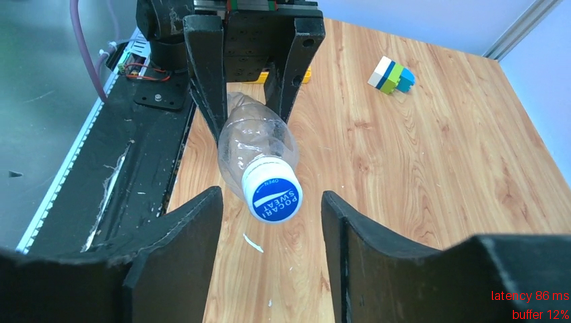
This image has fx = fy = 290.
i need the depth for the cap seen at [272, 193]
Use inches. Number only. 5.8
